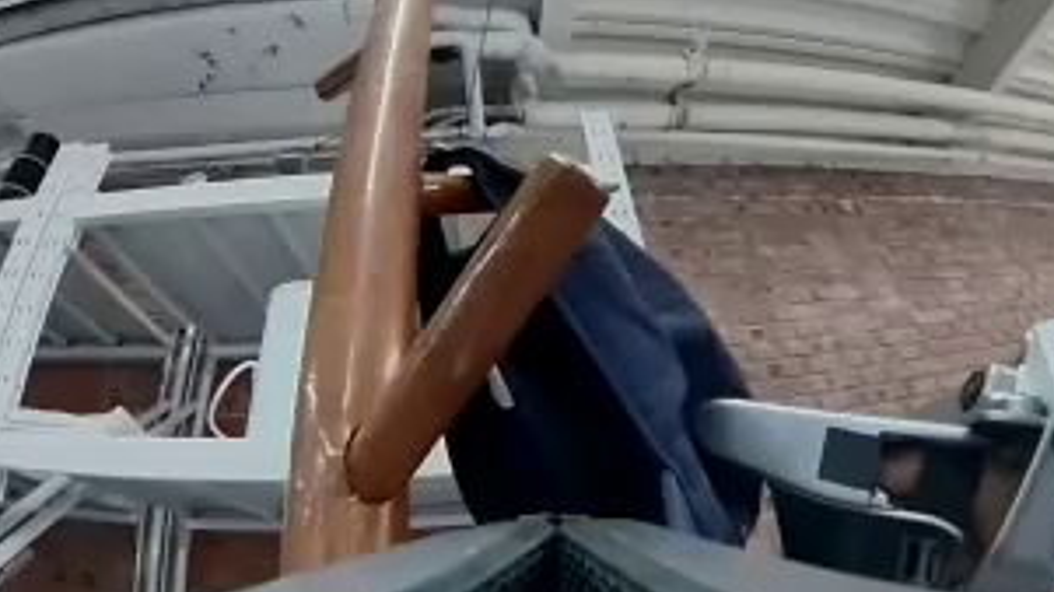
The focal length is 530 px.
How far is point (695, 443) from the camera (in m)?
0.207
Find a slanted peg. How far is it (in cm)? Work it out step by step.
Pixel: (477, 303)
Endpoints: (435, 309), (503, 358)
Size in the image = sqrt((503 - 435)**2 + (358 - 309)**2) = 84 px
Real size ~ 1.8 cm
Depth = focal length * real size / size in the image = 530 * 1.8 / 84 = 11.4 cm
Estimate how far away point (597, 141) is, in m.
0.888
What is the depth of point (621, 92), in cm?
164.0
